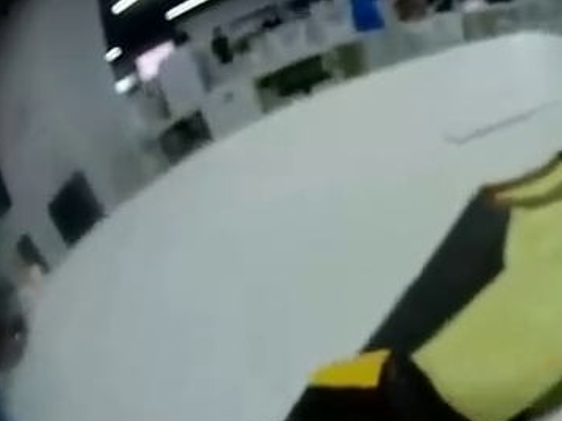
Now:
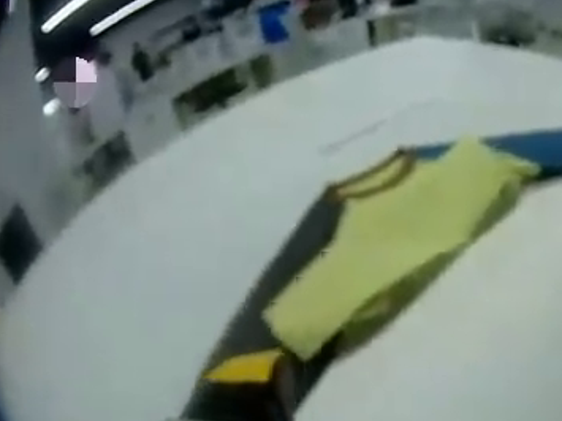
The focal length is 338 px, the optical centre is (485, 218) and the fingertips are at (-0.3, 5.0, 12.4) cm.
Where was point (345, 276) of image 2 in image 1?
[537, 306]
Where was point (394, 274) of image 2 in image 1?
out of view
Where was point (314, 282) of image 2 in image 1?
[493, 312]
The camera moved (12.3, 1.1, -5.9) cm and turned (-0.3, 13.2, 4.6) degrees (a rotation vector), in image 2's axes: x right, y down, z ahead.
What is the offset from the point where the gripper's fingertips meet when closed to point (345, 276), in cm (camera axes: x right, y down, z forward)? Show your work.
Match in image 1: (537, 306)
Lens distortion: too large to triangulate
Depth by eye ≈ 29.9 cm
Right of the camera ≈ -13.3 cm
Down from the camera ≈ 5.5 cm
From the fingertips = (right, down, depth) − fingertips = (-13.3, 5.5, 29.9) − (-0.3, 5.0, 12.4) = (-13.0, 0.5, 17.5) cm
Between the fingers? no
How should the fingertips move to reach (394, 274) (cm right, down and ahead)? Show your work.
Match in image 1: out of view, so can't triangulate
Depth by eye ≈ 29.8 cm
Right of the camera ≈ -8.3 cm
Down from the camera ≈ 5.2 cm
From the fingertips = (right, down, depth) − fingertips = (-8.3, 5.2, 29.8) − (-0.3, 5.0, 12.4) = (-8.0, 0.2, 17.4) cm
Between the fingers? no
